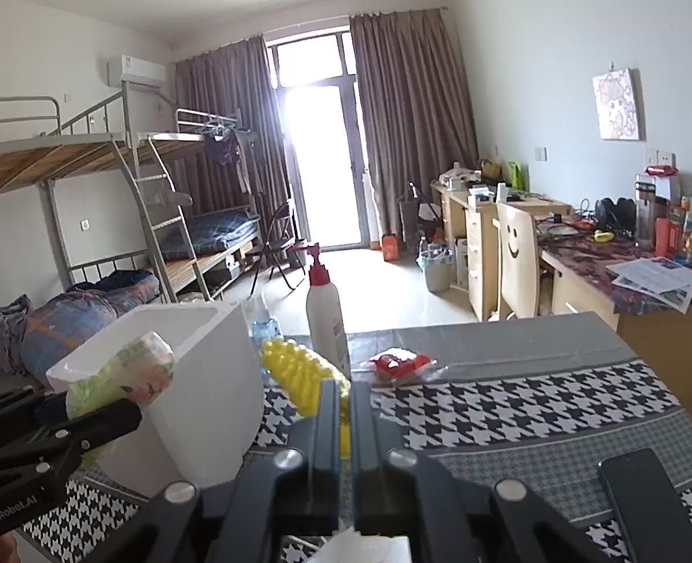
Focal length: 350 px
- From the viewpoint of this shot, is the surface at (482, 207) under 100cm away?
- No.
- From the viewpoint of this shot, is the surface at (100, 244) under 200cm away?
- No.
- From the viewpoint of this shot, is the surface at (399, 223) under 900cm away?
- Yes.
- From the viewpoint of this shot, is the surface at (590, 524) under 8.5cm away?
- No.
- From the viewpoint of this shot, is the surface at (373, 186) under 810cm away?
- Yes.
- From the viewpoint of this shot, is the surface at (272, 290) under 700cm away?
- Yes.
